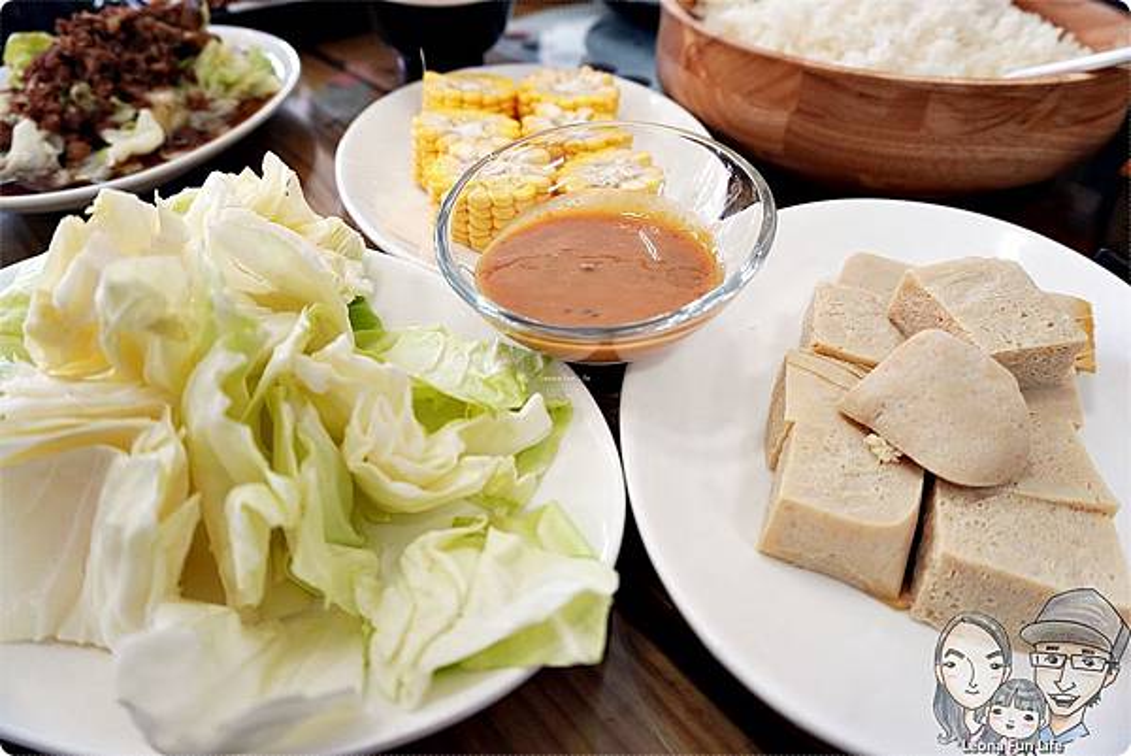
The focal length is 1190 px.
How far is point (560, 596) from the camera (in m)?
0.337
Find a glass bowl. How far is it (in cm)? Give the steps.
Position in the image: (685, 189)
Edge pixels: (447, 279), (771, 200)
Apparent size = √((771 − 447)² + (279 − 200)²) = 333 px
True size ≈ 12.8 cm
Distance from the camera = focal length × true size ÷ apparent size = 1190 × 12.8 ÷ 333 = 45.7 cm
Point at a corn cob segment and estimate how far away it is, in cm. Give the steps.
Position in the image: (502, 195)
Edge pixels: (453, 236), (549, 153)
Apparent size = √((549 − 453)² + (236 − 153)²) = 127 px
True size ≈ 5.0 cm
Distance from the camera = focal length × true size ÷ apparent size = 1190 × 5.0 ÷ 127 = 46.9 cm
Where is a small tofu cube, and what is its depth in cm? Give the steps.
Position in the image: (992, 315)
Edge pixels: (903, 278), (1079, 353)
Apparent size = √((1079 − 903)² + (353 − 278)²) = 191 px
True size ≈ 6.8 cm
Distance from the camera = focal length × true size ÷ apparent size = 1190 × 6.8 ÷ 191 = 42.4 cm
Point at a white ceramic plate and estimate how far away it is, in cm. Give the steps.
Position in the image: (391, 163)
Edge pixels: (338, 193), (662, 95)
Apparent size = √((662 − 338)² + (193 − 95)²) = 338 px
True size ≈ 15.5 cm
Distance from the camera = focal length × true size ÷ apparent size = 1190 × 15.5 ÷ 338 = 54.6 cm
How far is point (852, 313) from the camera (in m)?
0.434
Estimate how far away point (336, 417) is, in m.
0.371
